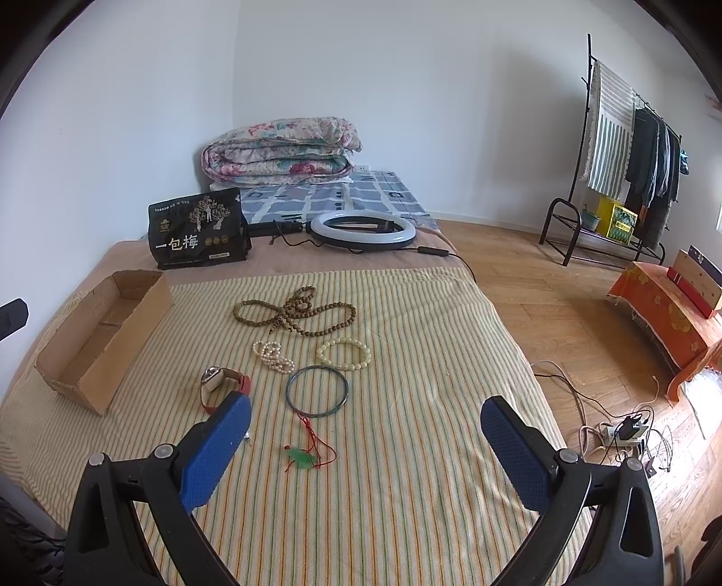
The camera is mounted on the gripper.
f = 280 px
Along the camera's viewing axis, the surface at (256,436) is 247 millimetres out.
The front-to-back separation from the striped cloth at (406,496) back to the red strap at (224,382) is 89 millimetres.
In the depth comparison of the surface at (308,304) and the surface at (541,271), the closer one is the surface at (308,304).
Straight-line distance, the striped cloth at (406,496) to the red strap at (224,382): 238 millimetres.
